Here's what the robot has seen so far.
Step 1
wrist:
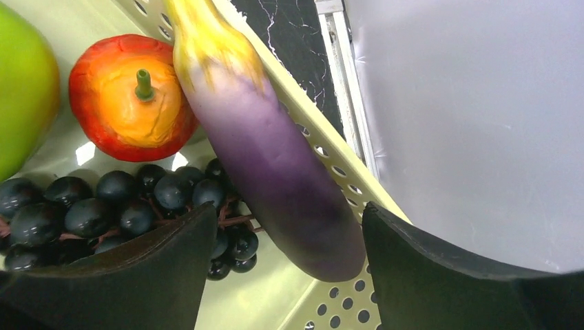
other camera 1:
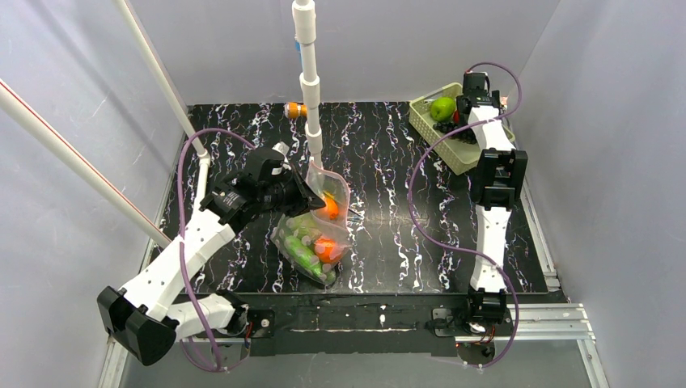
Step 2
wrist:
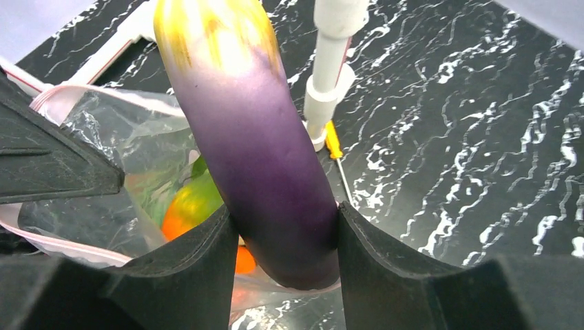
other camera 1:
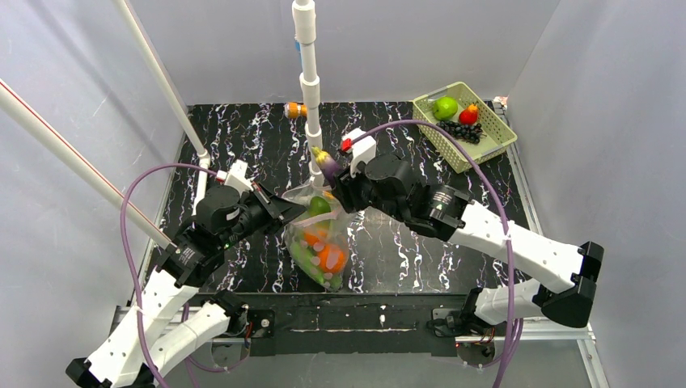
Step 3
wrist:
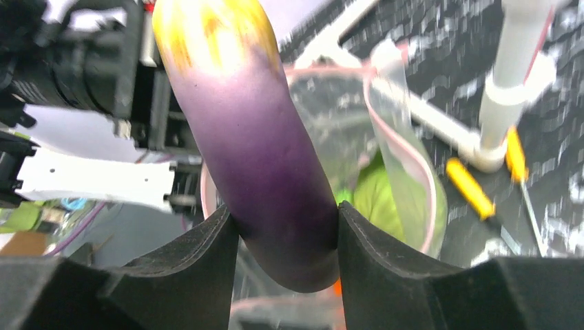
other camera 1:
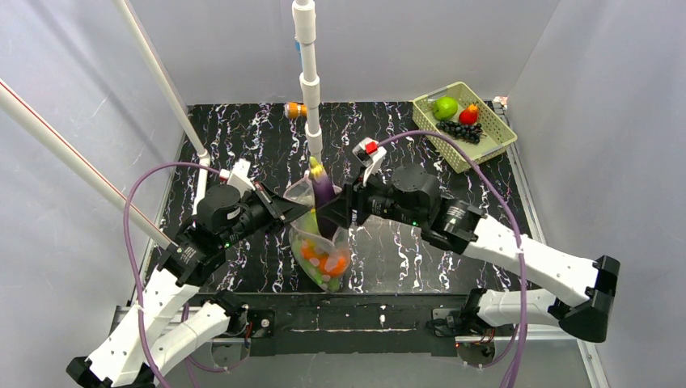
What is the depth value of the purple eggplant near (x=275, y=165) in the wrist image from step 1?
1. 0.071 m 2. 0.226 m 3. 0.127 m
3.
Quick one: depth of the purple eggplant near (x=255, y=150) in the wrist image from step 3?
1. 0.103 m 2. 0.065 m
1.
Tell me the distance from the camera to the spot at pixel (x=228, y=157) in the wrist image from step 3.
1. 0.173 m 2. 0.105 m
2.
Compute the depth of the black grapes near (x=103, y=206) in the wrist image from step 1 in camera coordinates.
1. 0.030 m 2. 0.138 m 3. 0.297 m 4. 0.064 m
2.
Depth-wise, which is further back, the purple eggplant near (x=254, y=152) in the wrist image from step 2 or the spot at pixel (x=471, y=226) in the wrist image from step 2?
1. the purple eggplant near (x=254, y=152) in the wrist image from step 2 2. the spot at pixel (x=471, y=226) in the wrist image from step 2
2.
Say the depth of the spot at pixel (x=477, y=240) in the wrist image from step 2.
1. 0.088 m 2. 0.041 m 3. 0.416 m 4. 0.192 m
3.
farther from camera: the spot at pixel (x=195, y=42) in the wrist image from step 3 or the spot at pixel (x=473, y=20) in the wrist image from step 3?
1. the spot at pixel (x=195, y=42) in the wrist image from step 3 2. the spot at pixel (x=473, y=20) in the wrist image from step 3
2.
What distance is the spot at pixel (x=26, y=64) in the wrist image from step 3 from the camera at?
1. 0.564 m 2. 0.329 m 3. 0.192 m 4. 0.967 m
3.
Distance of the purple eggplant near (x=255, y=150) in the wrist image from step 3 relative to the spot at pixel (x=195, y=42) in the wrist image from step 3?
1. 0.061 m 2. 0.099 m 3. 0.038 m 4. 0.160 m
3.
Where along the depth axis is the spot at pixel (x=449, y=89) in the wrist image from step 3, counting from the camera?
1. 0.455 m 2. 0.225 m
1.
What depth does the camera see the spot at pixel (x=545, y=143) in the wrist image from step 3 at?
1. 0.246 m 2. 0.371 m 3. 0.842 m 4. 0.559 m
2.
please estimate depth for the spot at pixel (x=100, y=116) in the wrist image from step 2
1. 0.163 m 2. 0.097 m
1.
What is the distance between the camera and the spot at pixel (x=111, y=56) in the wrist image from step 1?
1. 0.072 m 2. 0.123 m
2.
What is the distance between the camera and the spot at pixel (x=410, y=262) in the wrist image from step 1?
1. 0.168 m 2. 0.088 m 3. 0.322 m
2.
